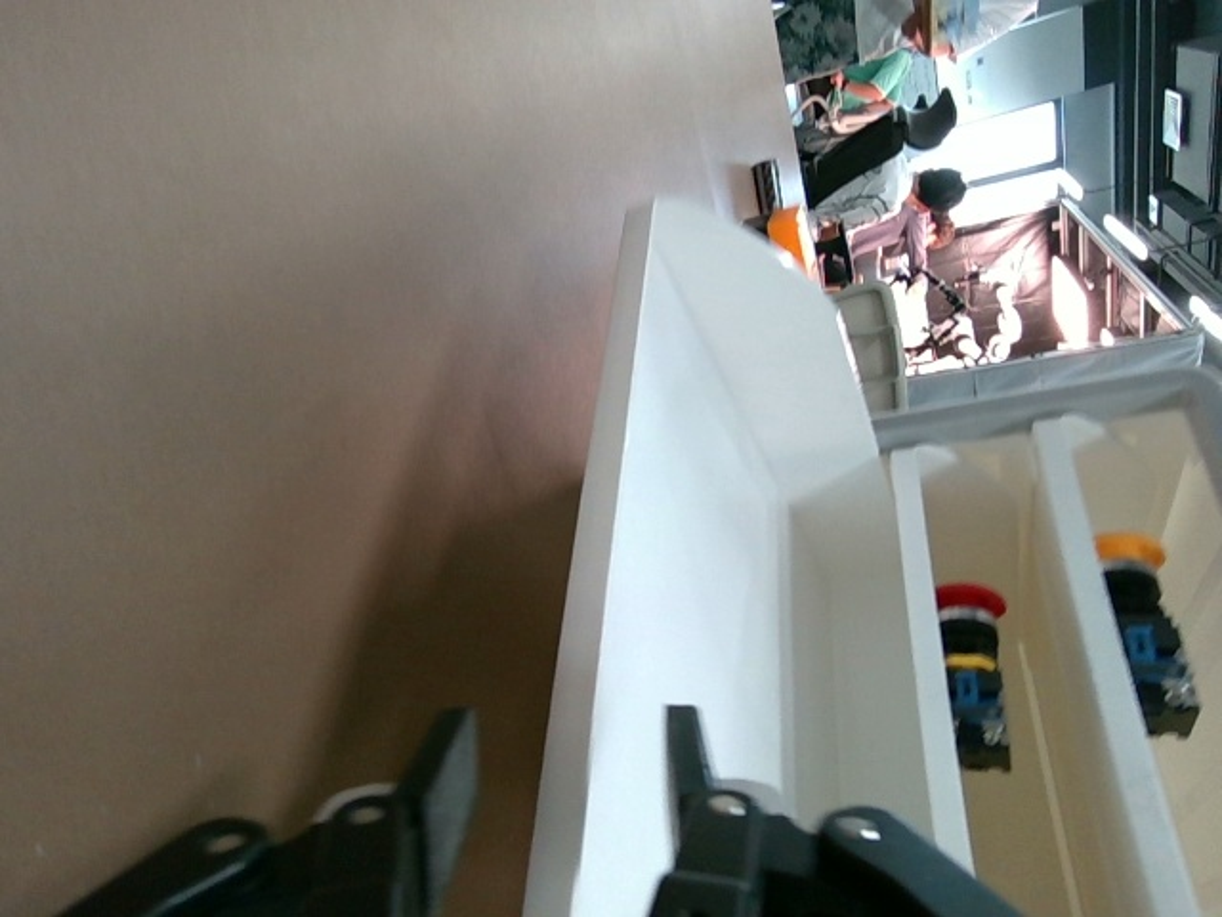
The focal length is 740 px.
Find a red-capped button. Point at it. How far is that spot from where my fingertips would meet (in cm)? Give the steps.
Where the fingertips would meet: pixel (570, 746), depth ~ 16.4 cm
Red-capped button: pixel (970, 650), depth ~ 32.8 cm
Ahead = object depth - fingertip depth = 32.8 - 16.4 = 16.4 cm
Right of the fingertips ~ 16.8 cm
Down from the fingertips ~ 2.0 cm
Straight-line distance = sqrt(ahead**2 + right**2 + down**2) = sqrt(16.4**2 + 16.8**2 + 2.0**2) = 23.6 cm
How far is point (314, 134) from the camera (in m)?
0.232
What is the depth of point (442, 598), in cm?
26.3
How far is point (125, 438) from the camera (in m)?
0.165
